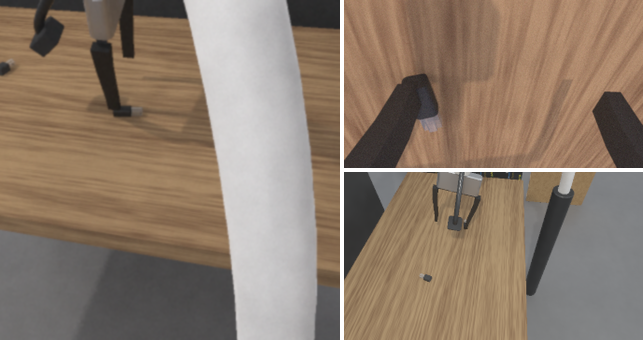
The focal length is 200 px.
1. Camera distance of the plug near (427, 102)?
Roughly 4.5 inches
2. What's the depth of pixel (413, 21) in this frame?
Roughly 3.7 inches
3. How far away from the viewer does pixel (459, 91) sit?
Roughly 5.1 inches
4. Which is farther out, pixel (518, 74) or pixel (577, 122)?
Pixel (577, 122)
